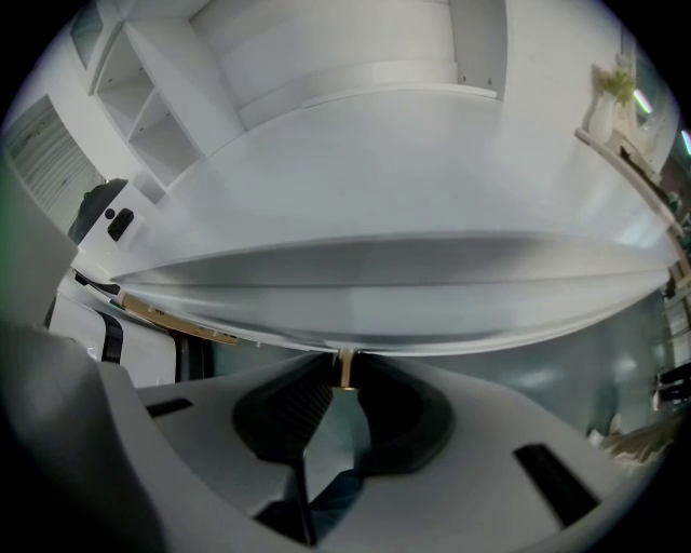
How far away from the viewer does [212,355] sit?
37.47 inches

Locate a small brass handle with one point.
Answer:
(343, 367)
